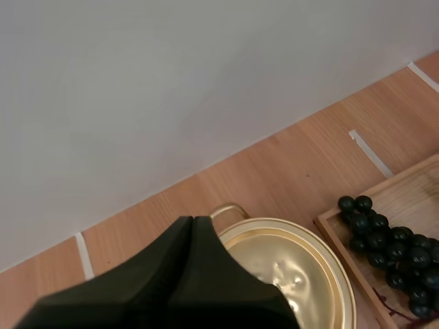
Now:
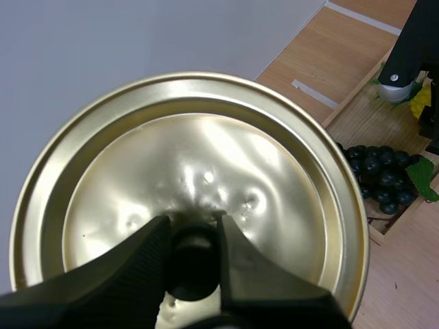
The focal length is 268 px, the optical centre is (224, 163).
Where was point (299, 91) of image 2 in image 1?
[354, 143]
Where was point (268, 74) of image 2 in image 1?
[327, 114]
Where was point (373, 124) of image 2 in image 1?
[424, 209]
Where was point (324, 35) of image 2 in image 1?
[397, 97]
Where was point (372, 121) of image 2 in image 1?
[424, 205]
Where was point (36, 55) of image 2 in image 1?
[123, 13]
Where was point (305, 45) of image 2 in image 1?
[375, 99]
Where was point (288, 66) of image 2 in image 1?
[350, 114]
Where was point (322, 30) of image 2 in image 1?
[397, 90]
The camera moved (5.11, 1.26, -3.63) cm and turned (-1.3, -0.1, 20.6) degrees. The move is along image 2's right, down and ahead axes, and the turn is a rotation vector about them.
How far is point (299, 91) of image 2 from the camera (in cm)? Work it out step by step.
Same point in image 1: (354, 143)
Lens distortion: small
Corrected for the turn = (354, 143) rotated by (1.3, 0.1, -20.6) degrees = (339, 92)
Parallax in x = 339 − 299 = 40 px
Pixels from centre = 339 − 224 = 115 px
Depth = (focal length × move right − pixels from centre × move ahead) / parallax = (268 × 5.11 − 115 × (-3.63)) / 40 = (1369.48 − (-417.45)) / 40 = 1786.93 / 40 = 44.7 cm
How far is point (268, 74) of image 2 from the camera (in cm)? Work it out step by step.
Same point in image 1: (327, 114)
Lens distortion: small
Corrected for the turn = (327, 114) rotated by (1.3, 0.1, -20.6) degrees = (303, 74)
Parallax in x = 303 − 268 = 35 px
Pixels from centre = 303 − 224 = 79 px
Depth = (focal length × move right − pixels from centre × move ahead) / parallax = (268 × 5.11 − 79 × (-3.63)) / 35 = (1369.48 − (-286.77)) / 35 = 1656.25 / 35 = 47.3 cm
